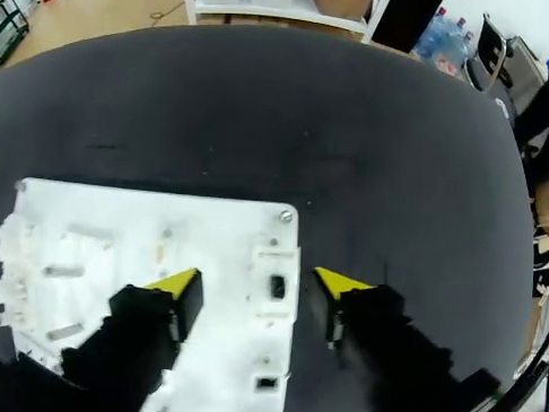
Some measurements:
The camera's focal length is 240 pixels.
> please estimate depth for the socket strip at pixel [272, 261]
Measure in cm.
14.8
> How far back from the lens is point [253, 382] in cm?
14.4
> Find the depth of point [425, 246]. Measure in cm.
19.0
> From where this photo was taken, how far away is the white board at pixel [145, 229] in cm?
16.3
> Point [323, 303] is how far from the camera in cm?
9.0
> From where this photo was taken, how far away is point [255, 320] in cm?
14.2
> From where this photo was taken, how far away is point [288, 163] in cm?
19.4
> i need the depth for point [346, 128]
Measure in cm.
20.8
